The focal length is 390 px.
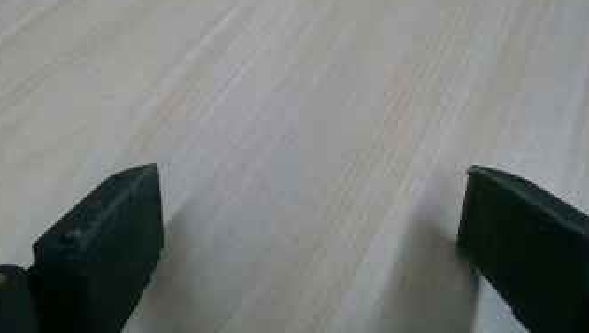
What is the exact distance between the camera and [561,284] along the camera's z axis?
0.066m

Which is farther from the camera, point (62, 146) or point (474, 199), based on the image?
point (62, 146)

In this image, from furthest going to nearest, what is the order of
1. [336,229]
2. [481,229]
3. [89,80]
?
[89,80] → [336,229] → [481,229]

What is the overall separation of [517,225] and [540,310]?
15mm

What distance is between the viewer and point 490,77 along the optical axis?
0.439 ft

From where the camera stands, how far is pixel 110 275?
66 mm

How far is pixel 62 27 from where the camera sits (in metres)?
0.137

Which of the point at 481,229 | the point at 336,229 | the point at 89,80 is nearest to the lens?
the point at 481,229

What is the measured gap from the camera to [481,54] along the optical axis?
139mm

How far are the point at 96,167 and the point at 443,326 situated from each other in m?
0.104

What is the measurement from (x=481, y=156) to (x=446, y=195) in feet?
0.061

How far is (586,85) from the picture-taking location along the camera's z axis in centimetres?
13.3

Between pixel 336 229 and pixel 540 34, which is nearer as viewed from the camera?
pixel 336 229

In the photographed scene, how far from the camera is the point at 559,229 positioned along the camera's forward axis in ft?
0.216

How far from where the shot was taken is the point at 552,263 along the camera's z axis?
6.8cm

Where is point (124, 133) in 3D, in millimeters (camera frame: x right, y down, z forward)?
(-53, -10, 117)

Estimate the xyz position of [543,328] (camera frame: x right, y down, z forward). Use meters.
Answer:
(0.045, 0.029, 0.070)

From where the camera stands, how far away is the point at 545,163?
0.118 m

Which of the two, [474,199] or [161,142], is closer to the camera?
[474,199]

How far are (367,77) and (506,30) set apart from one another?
0.195 feet

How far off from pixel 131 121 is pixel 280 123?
0.047 m

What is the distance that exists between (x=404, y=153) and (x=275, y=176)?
0.040 meters

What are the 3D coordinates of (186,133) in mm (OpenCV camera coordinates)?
(-33, -10, 118)
